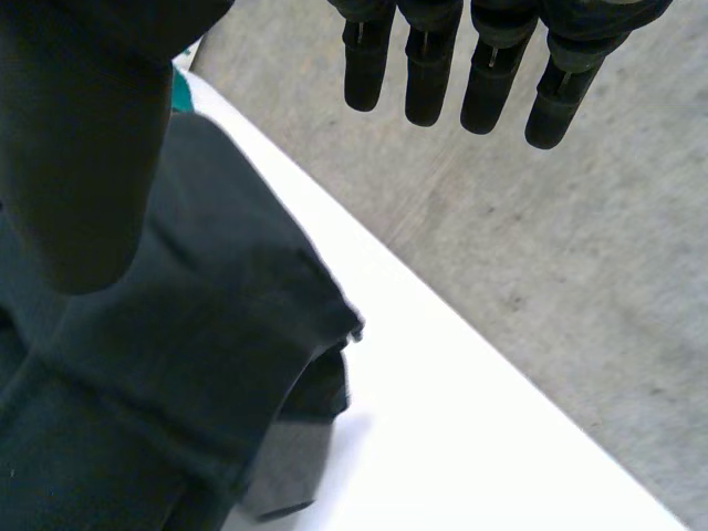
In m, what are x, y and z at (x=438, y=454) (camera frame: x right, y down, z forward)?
(0.078, 0.169, 0.381)

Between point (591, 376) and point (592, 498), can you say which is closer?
point (592, 498)

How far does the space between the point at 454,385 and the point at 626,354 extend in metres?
0.256

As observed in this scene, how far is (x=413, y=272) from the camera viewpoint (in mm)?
705

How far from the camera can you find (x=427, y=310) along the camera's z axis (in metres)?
0.616

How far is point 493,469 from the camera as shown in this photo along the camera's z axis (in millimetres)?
408

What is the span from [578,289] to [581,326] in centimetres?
5.2

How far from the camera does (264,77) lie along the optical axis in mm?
821

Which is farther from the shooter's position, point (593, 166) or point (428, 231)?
point (428, 231)

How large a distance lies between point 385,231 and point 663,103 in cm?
40.4

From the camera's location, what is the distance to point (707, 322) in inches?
20.39

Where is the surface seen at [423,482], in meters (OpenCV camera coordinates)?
(0.058, 0.175, 0.342)

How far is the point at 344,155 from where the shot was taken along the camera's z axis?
0.750m

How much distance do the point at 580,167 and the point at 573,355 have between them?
0.255m

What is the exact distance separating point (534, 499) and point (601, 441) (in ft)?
0.823

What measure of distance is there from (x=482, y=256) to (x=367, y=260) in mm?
172

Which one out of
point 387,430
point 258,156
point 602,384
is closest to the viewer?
point 387,430

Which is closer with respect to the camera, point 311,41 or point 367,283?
point 367,283

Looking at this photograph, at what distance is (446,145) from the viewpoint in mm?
658

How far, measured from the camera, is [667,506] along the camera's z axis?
55.8cm

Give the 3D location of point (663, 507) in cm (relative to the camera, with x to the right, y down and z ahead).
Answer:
(40.1, 31.4, 55.3)

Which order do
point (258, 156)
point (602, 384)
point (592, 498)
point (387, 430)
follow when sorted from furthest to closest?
point (258, 156), point (602, 384), point (592, 498), point (387, 430)

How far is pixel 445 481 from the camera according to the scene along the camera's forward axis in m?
0.358
